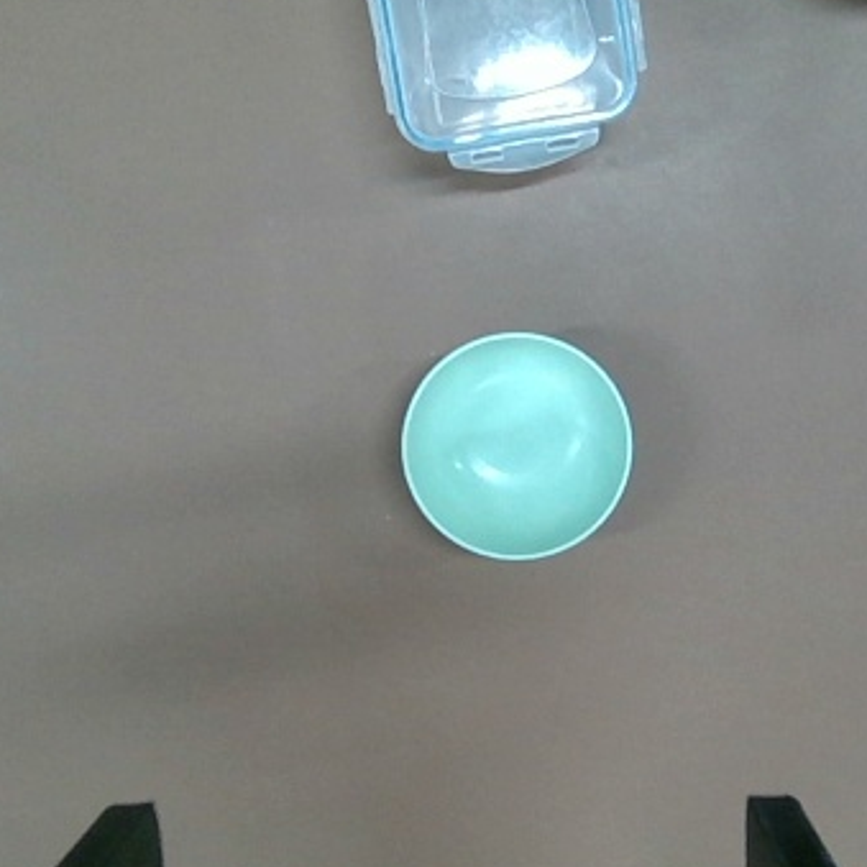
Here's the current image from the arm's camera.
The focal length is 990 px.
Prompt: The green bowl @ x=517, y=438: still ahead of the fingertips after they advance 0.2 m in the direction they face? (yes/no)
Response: yes

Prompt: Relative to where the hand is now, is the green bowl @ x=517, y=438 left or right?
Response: right

